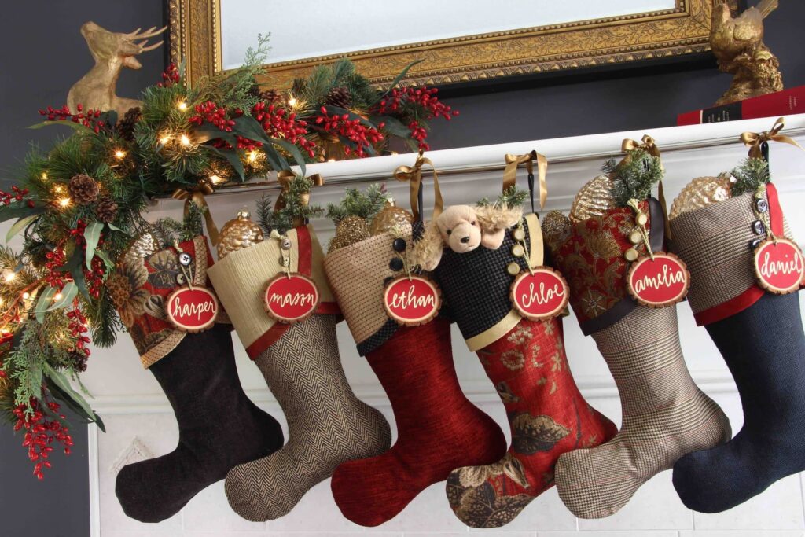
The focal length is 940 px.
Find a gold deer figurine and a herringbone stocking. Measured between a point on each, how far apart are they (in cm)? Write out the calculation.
Gold deer figurine: pixel (109, 68), depth ~ 172.8 cm
Herringbone stocking: pixel (308, 423), depth ~ 145.5 cm
Difference across the image ~ 72.0 cm
Depth difference = 172.8 - 145.5 = 27.3 cm
Total distance = sqrt(difference across the image**2 + depth difference**2) = sqrt(72.0**2 + 27.3**2) = 77.0 cm
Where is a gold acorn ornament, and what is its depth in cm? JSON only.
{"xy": [702, 194], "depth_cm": 135.9}
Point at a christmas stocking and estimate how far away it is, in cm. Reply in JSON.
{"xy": [630, 362], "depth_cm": 135.8}
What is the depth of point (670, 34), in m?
1.713
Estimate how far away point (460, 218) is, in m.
1.305
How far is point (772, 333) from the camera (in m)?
1.316
